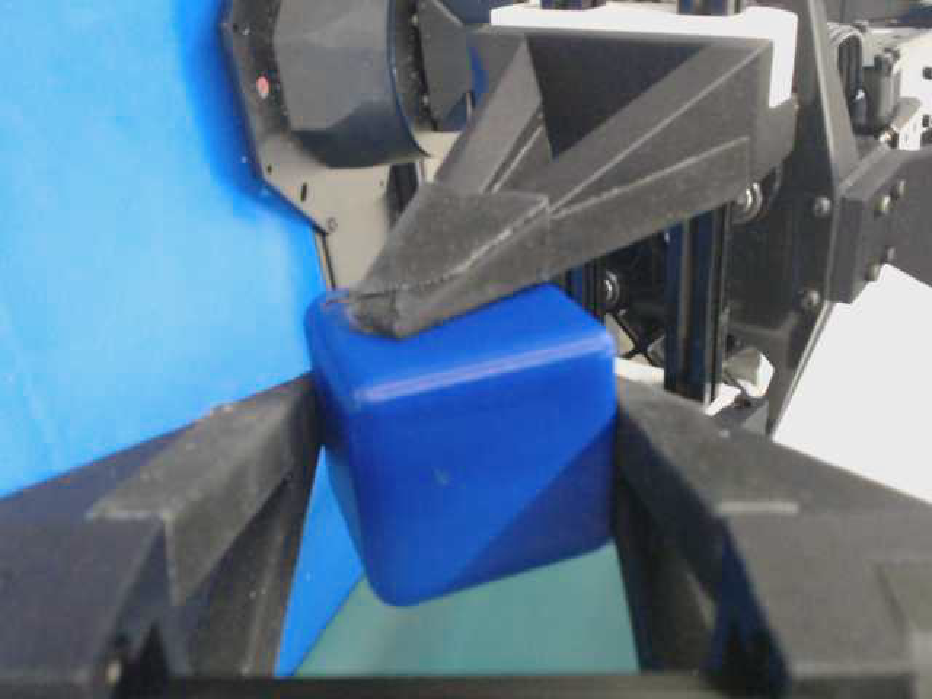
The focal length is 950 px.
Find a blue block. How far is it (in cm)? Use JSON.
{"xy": [468, 428], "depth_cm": 13.6}
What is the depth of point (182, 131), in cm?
47.8
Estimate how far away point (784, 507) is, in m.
0.09
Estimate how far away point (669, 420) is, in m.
0.13
